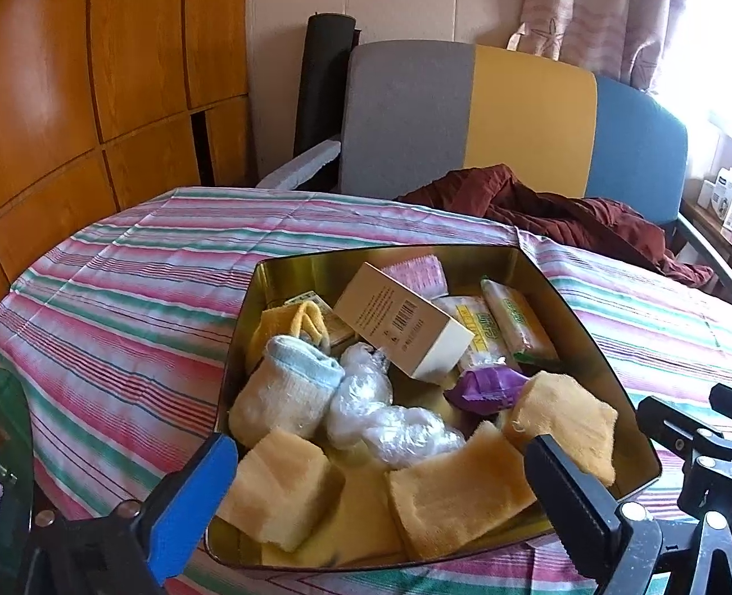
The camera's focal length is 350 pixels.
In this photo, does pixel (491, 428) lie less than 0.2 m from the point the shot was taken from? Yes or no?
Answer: yes
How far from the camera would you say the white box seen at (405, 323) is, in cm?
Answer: 24.3
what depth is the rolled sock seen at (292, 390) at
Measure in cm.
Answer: 19.4
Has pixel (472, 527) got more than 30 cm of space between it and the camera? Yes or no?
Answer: no
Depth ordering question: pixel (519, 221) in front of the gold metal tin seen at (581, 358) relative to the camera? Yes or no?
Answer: no
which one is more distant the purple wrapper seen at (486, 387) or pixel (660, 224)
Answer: pixel (660, 224)
